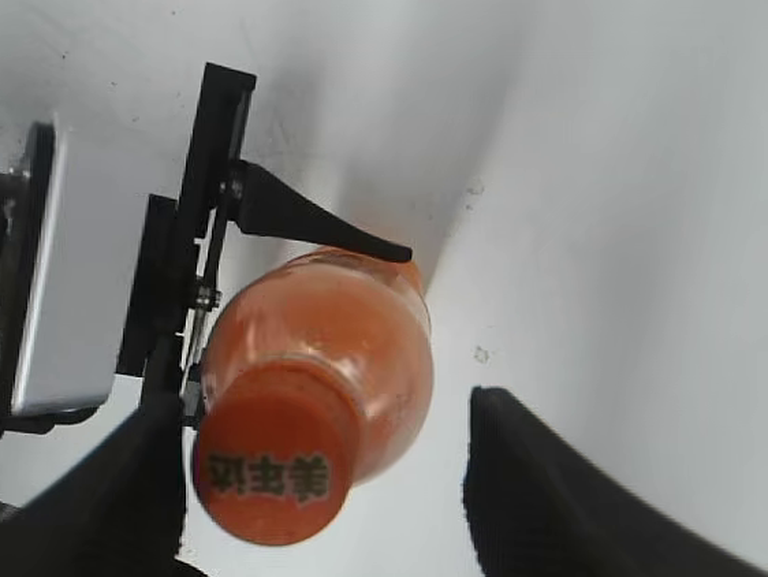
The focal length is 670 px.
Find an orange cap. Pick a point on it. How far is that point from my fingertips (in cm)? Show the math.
Where the fingertips would meet: at (327, 443), depth ≈ 12.1 cm
Orange cap: at (278, 440), depth ≈ 11.6 cm
Forward = object depth - fingertip depth = 11.6 - 12.1 = -0.5 cm
Right of the fingertips ≈ -0.8 cm
Down from the fingertips ≈ -0.1 cm
Straight-line distance = sqrt(forward^2 + right^2 + down^2) = sqrt((-0.5)^2 + (-0.8)^2 + (-0.1)^2) = 0.9 cm
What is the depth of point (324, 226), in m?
0.248
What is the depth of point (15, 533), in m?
0.076
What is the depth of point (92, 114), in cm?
36.0
